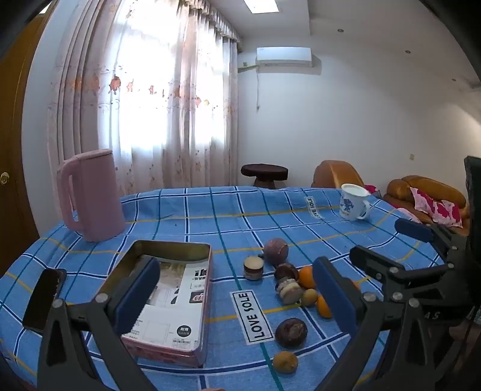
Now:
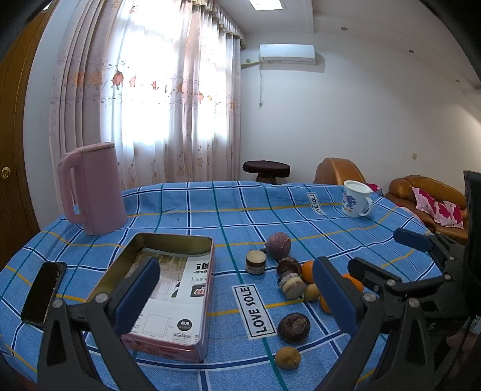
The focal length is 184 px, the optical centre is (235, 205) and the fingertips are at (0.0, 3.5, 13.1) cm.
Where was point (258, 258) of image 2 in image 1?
[256, 264]
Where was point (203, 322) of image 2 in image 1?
[202, 328]
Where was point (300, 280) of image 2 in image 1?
[297, 285]
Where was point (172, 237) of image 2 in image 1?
[171, 244]
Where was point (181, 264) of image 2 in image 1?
[180, 271]
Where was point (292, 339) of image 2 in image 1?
[289, 344]
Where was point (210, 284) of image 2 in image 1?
[208, 290]
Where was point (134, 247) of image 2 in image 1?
[133, 254]
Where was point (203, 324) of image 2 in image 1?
[202, 330]
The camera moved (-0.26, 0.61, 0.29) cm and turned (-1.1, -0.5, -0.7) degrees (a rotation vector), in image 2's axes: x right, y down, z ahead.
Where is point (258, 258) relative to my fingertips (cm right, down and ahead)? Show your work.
In image 1: (256, 264)
Lens distortion: small
Corrected for the turn = (256, 264) rotated by (1.1, 0.5, 0.7) degrees = (257, 260)
Disparity in y = 260 - 258 = 2 px, too small to triangulate
Depth ≈ 28.9 cm
Right of the camera ≈ 3.8 cm
Down from the camera ≈ 8.6 cm
Offset = (right, down, depth) - fingertips = (3.8, 8.6, 28.9) - (0.0, 3.5, 13.1) = (3.8, 5.1, 15.8) cm
Is that point where the fingertips would close? no
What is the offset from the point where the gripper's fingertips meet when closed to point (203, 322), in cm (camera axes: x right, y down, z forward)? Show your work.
In image 1: (202, 328)
Lens distortion: too large to triangulate
Depth ≈ 16.0 cm
Right of the camera ≈ -3.3 cm
Down from the camera ≈ 12.0 cm
Offset = (right, down, depth) - fingertips = (-3.3, 12.0, 16.0) - (0.0, 3.5, 13.1) = (-3.3, 8.5, 2.9) cm
Is that point where the fingertips would close? no
